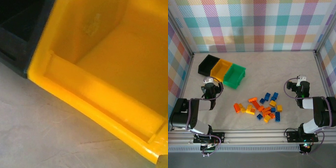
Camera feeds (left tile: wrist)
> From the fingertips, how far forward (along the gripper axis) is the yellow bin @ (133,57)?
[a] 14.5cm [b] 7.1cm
a
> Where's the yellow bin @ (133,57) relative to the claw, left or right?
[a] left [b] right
b
